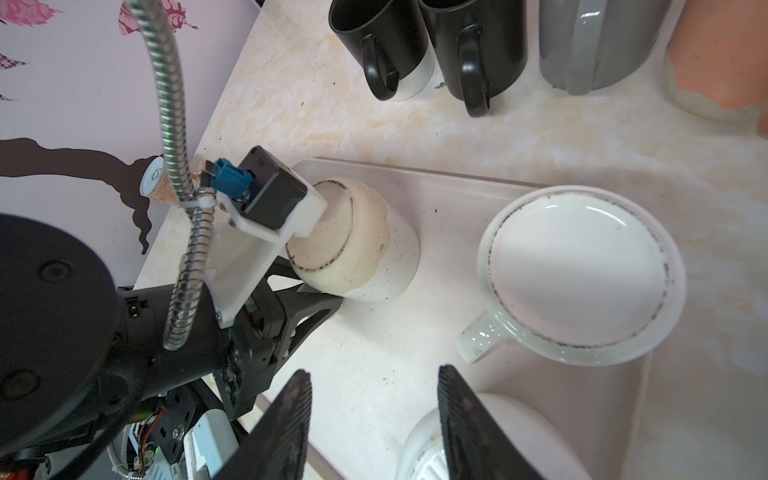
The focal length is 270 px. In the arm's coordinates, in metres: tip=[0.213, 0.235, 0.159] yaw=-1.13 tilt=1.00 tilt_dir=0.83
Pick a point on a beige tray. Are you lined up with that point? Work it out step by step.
Beige tray: at (395, 333)
Where the gripper would land, going straight down: (464, 368)
Gap right in the picture ~ -0.057 m
Gap up in the picture ~ 0.026 m
Picture right, in the arm's axes = (cos(yaw), sin(yaw)) = (cos(-1.13), sin(-1.13)) = (0.427, -0.904)
Picture up, in the arm's axes = (-sin(yaw), cos(yaw)) = (0.904, 0.427)
Move = gap right * picture right + gap up * picture up = -0.057 * (0.427, -0.904) + 0.026 * (0.904, 0.427) = (-0.001, 0.063) m
Goal = tip + move = (0.213, 0.235) + (-0.001, 0.063) = (0.212, 0.298) m
Length of the move = sqrt((-0.001)**2 + 0.063**2) = 0.063 m
Lined up (within 0.02 m)? 0.063 >= 0.02, so no
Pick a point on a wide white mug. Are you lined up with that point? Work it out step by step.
Wide white mug: at (577, 270)
Where the gripper would land, going straight down: (464, 368)
Gap right in the picture ~ 0.076 m
Gap up in the picture ~ 0.040 m
Picture right, in the arm's axes = (cos(yaw), sin(yaw)) = (cos(-1.13), sin(-1.13)) = (0.427, -0.904)
Picture up, in the arm's axes = (-sin(yaw), cos(yaw)) = (0.904, 0.427)
Move = gap right * picture right + gap up * picture up = 0.076 * (0.427, -0.904) + 0.040 * (0.904, 0.427) = (0.069, -0.052) m
Goal = tip + move = (0.213, 0.235) + (0.069, -0.052) = (0.282, 0.183) m
Length of the move = sqrt(0.069**2 + (-0.052)**2) = 0.086 m
Lined up (within 0.02 m)? 0.086 >= 0.02, so no
